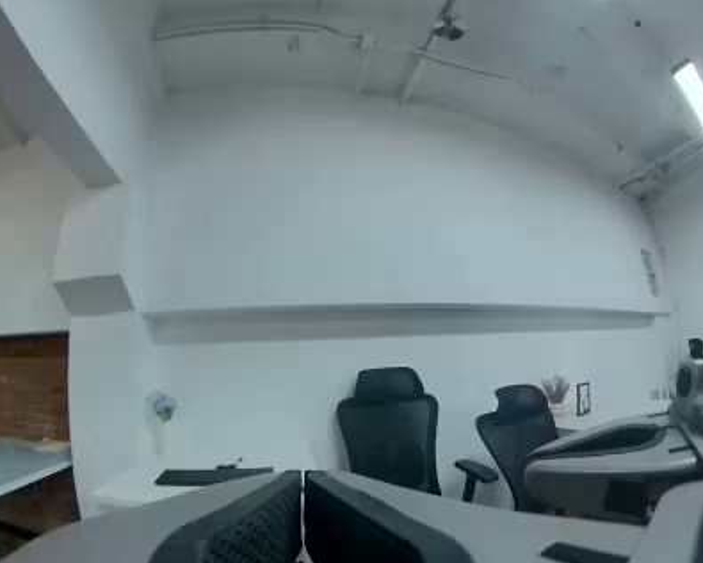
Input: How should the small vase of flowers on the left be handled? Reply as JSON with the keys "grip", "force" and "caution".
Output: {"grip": "around the vase, below the flowers", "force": "gentle", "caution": "keep it upright and avoid crushing the petals"}
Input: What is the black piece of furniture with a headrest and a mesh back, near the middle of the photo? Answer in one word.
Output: Chair
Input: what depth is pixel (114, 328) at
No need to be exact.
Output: 95 centimeters
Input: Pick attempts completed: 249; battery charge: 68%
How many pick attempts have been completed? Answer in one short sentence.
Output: 249 pick attempts have been completed.
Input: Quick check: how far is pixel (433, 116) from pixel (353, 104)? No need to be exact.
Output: 63 centimeters
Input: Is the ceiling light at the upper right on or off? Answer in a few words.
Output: It is switched on.
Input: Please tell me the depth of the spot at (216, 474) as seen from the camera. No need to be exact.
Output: 73 centimeters
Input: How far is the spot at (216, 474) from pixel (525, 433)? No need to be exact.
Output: 139 centimeters
